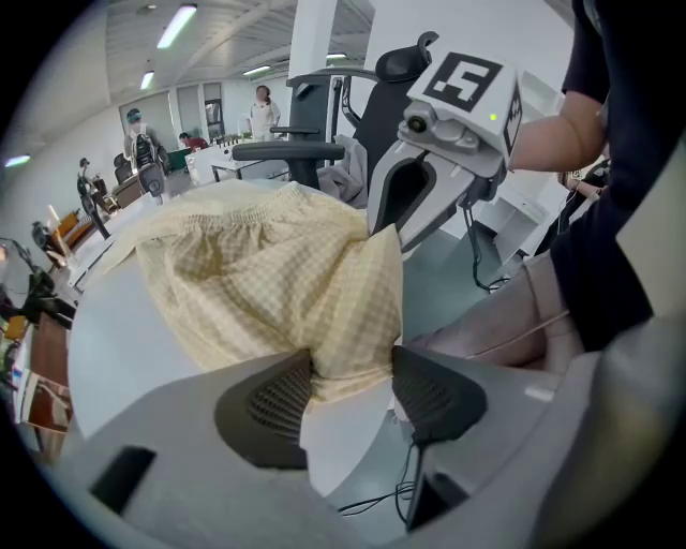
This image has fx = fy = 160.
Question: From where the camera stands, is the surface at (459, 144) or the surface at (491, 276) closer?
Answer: surface at (459, 144)

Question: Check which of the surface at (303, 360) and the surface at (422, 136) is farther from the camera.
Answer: surface at (422, 136)

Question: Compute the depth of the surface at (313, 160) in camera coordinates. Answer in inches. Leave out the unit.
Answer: 12.2

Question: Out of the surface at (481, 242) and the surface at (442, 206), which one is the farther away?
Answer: surface at (481, 242)

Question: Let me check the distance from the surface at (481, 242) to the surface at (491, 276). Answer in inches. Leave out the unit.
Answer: 22.0

